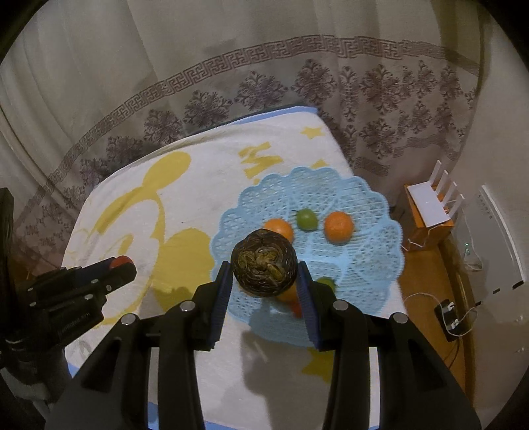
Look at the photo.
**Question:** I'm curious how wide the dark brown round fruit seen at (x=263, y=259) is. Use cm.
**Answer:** ~3.7 cm.

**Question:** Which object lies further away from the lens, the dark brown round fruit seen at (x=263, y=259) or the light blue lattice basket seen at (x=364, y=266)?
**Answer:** The light blue lattice basket.

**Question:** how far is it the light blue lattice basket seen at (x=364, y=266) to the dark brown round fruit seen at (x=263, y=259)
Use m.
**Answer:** ~0.162 m.

